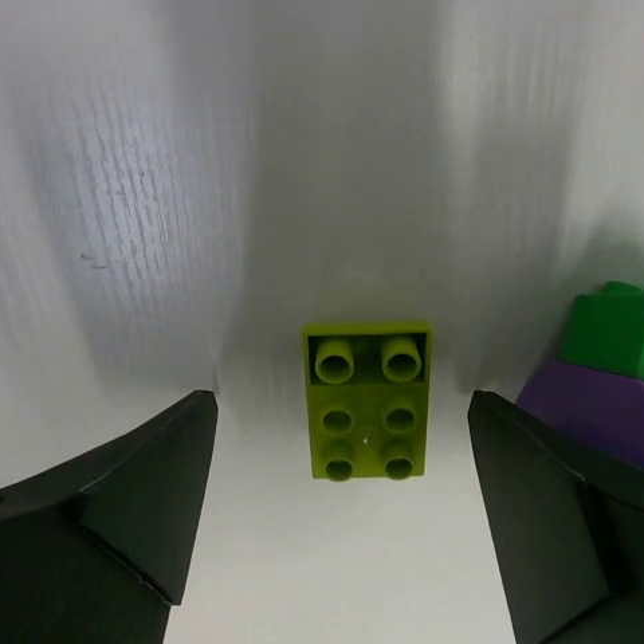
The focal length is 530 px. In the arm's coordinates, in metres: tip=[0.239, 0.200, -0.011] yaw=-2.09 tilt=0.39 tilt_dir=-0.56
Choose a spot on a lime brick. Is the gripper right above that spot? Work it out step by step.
Lime brick: at (365, 368)
Where the gripper would land: (340, 405)
Error right in the picture ≈ 0.006 m
Error up in the picture ≈ 0.018 m
Picture right, in the arm's axes = (cos(yaw), sin(yaw)) = (cos(-2.09), sin(-2.09)) = (-0.496, -0.868)
Picture up, in the arm's axes = (-sin(yaw), cos(yaw)) = (0.868, -0.496)
Move = error right × picture right + error up × picture up = 0.006 × (-0.496, -0.868) + 0.018 × (0.868, -0.496) = (0.013, -0.014) m
Target = tip + move = (0.239, 0.200) + (0.013, -0.014) = (0.252, 0.186) m
Length of the move = √(0.013² + (-0.014)²) = 0.019 m
Lined up (within 0.02 m)? 0.019 < 0.02, so yes
